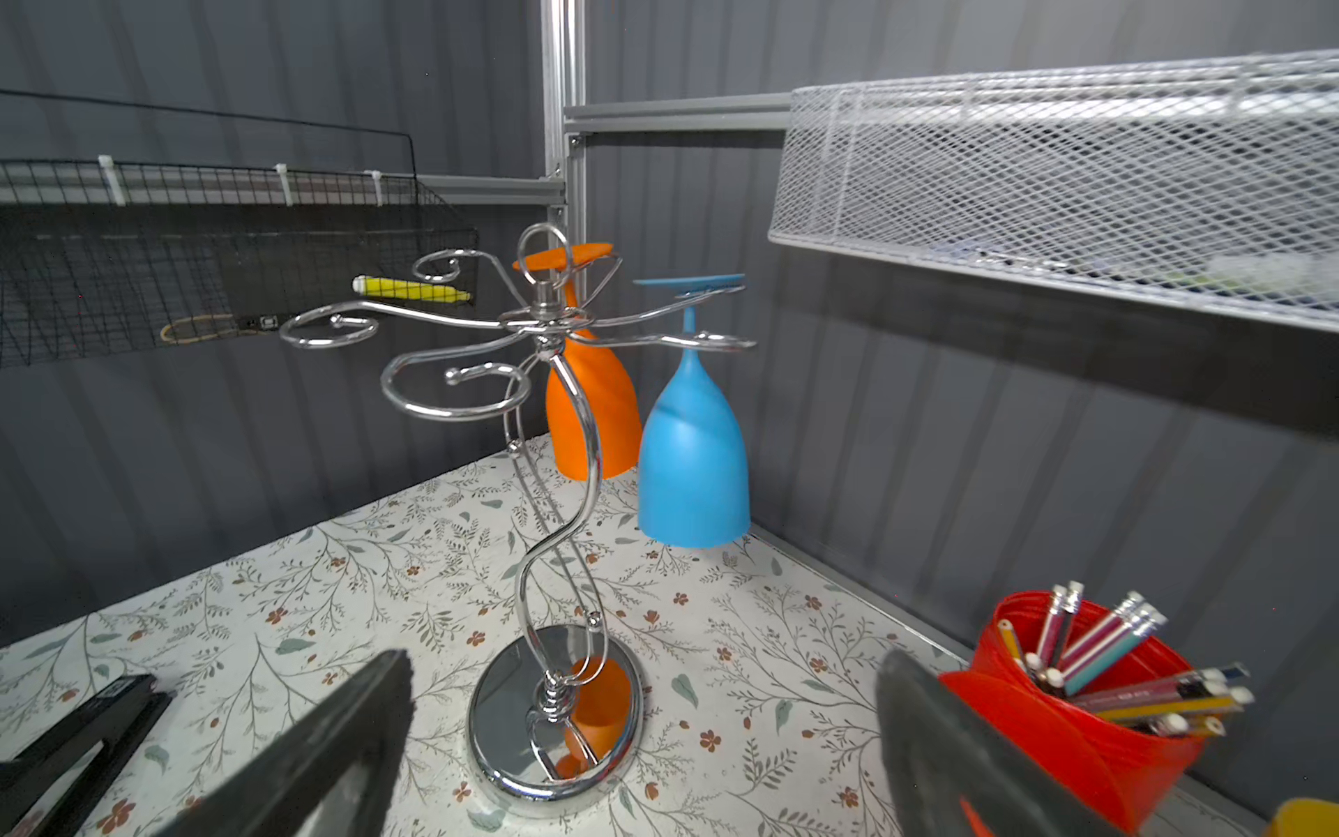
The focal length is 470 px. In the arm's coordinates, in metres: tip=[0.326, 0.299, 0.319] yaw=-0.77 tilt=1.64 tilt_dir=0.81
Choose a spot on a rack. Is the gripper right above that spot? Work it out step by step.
Rack: at (1132, 181)
Going straight down, the gripper lands: below the picture
Offset right in the picture: about 0.269 m
Offset up in the picture: about 0.218 m
Picture right, in the arm's axes = (cos(yaw), sin(yaw)) = (cos(-0.77), sin(-0.77)) = (0.718, -0.696)
Picture up, in the arm's axes = (-sin(yaw), cos(yaw)) = (0.696, 0.718)
Move = offset right * picture right + offset up * picture up = 0.269 * (0.718, -0.696) + 0.218 * (0.696, 0.718) = (0.345, -0.031) m
New position = tip + move = (0.326, 0.299) + (0.345, -0.031) = (0.671, 0.268) m
Distance to move = sqrt(0.345^2 + (-0.031)^2) = 0.346 m
Lined up (within 0.02 m)? 0.346 >= 0.02, so no
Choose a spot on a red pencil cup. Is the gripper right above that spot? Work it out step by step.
Red pencil cup: at (1099, 768)
Going straight down, the gripper lands: below the picture
Offset right in the picture: about 0.227 m
Offset up in the picture: about 0.075 m
Picture right, in the arm's axes = (cos(yaw), sin(yaw)) = (cos(-0.77), sin(-0.77)) = (0.718, -0.696)
Picture up, in the arm's axes = (-sin(yaw), cos(yaw)) = (0.696, 0.718)
Move = offset right * picture right + offset up * picture up = 0.227 * (0.718, -0.696) + 0.075 * (0.696, 0.718) = (0.215, -0.104) m
New position = tip + move = (0.326, 0.299) + (0.215, -0.104) = (0.541, 0.195) m
Distance to move = sqrt(0.215^2 + (-0.104)^2) = 0.239 m
Lined up (within 0.02 m)? 0.239 >= 0.02, so no
